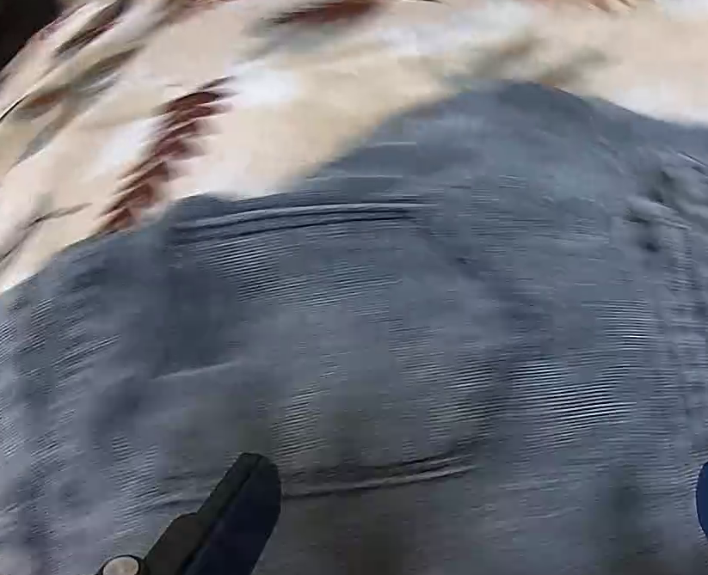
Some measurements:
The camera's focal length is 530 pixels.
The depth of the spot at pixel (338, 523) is 13.9 centimeters.
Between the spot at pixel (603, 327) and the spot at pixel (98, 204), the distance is 30.7 centimeters.
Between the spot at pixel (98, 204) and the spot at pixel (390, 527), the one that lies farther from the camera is the spot at pixel (98, 204).
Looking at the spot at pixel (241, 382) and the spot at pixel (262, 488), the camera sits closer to the spot at pixel (262, 488).
